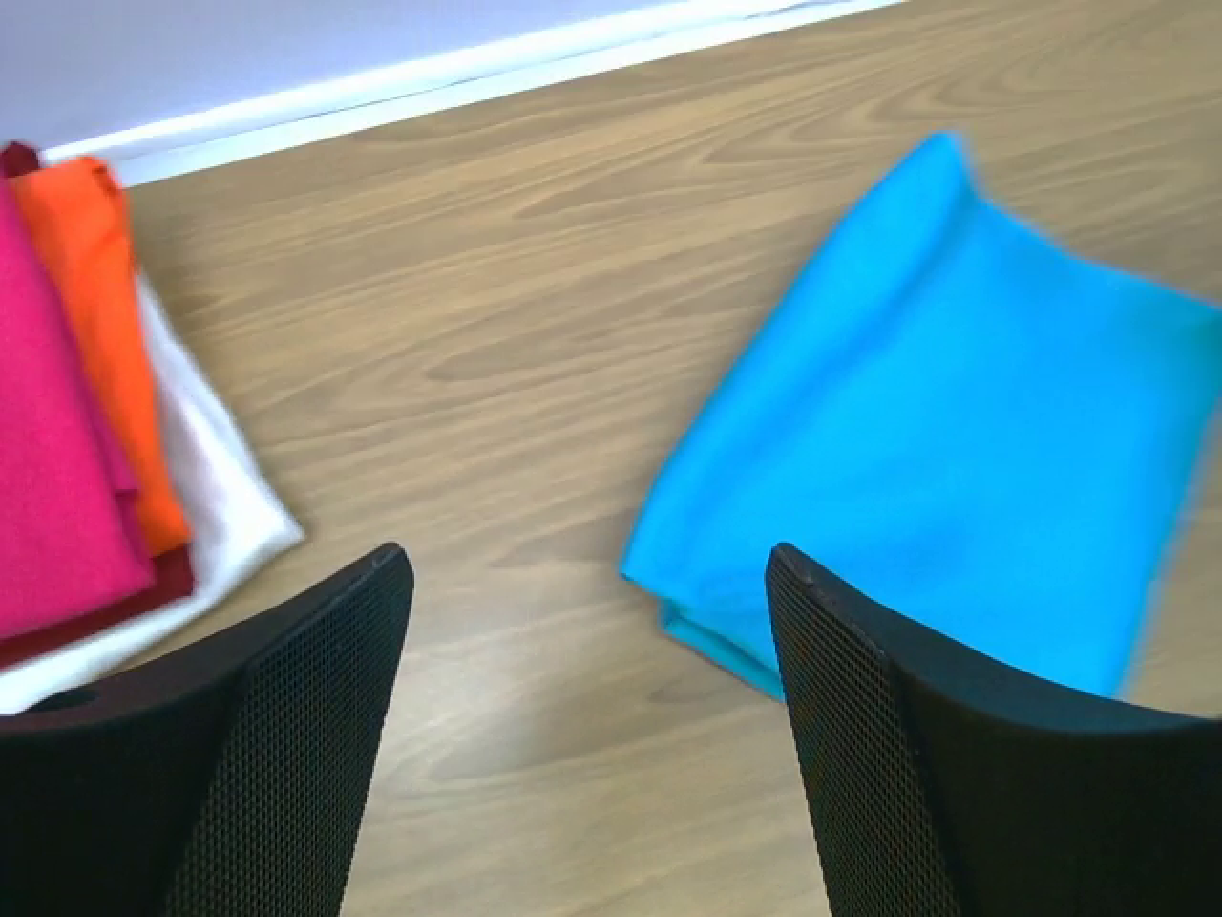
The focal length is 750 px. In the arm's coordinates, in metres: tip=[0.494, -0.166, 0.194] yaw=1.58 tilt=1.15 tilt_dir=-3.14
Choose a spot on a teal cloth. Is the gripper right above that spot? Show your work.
Teal cloth: pixel (965, 415)
Where the gripper would land: (594, 623)
Offset right in the picture ≈ 0.165 m
Offset up in the picture ≈ 0.089 m
Picture right, in the arm's axes = (cos(yaw), sin(yaw)) = (cos(1.58), sin(1.58)) = (-0.009, 1.000)
Picture up, in the arm's axes = (-sin(yaw), cos(yaw)) = (-1.000, -0.009)
Move = offset right × picture right + offset up × picture up = 0.165 × (-0.009, 1.000) + 0.089 × (-1.000, -0.009) = (-0.090, 0.164) m
New position = tip + move = (0.494, -0.166) + (-0.090, 0.164) = (0.404, -0.002) m
Distance to move = √((-0.090)² + 0.164²) = 0.187 m
Lined up (within 0.02 m)? 0.187 ≥ 0.02, so no
